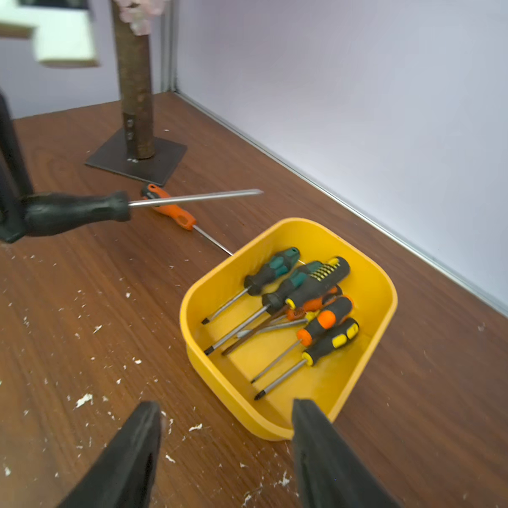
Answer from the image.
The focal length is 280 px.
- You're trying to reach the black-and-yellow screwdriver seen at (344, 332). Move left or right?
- right
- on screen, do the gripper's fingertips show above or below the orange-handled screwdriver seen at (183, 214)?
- below
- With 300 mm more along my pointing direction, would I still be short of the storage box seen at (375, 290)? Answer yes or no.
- no
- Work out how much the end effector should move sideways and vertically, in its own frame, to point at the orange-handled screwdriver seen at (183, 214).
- 57 mm to the left, then 55 mm down
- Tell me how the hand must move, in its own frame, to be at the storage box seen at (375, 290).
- 192 mm to the right, then 107 mm down, then 241 mm forward
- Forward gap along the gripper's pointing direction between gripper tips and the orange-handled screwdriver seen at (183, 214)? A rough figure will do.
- ~357 mm
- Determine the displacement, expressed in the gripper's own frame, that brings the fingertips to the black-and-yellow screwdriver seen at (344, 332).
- 145 mm to the right, then 138 mm down, then 203 mm forward
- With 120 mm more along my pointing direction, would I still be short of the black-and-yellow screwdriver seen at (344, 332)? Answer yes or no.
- yes
